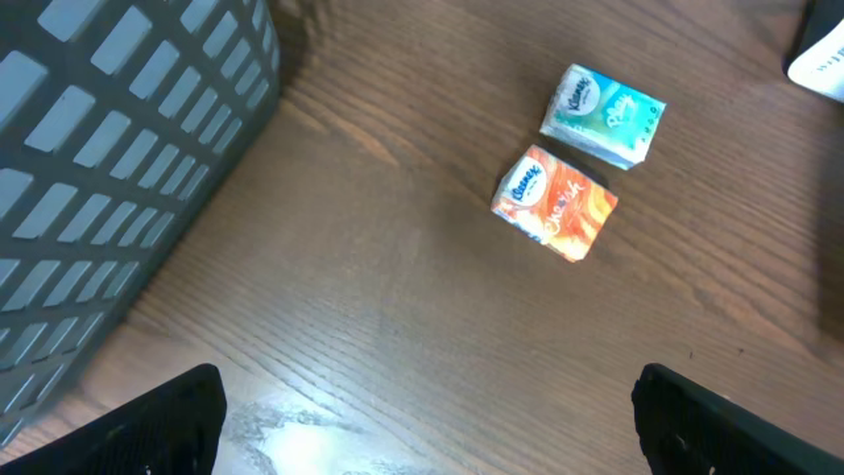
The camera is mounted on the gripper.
[request] Is the orange pack at (549, 199) left or right of the gripper, and by how much? A rough figure will do.
[reply] 87mm to the right
[request] fingertips to the orange pack at (549, 199), forward component along the approach axis only? A rough figure will do.
[reply] around 209mm
[request] In the wrist camera's image, what's the vertical gap between the small teal-green packet at (602, 118) and the gripper's pointing direction? A rough figure will do.
[reply] 15mm up
[request] How far does the arm still need to advance before the fingertips are even with the small teal-green packet at (602, 118)? A rough figure will do.
[reply] around 241mm
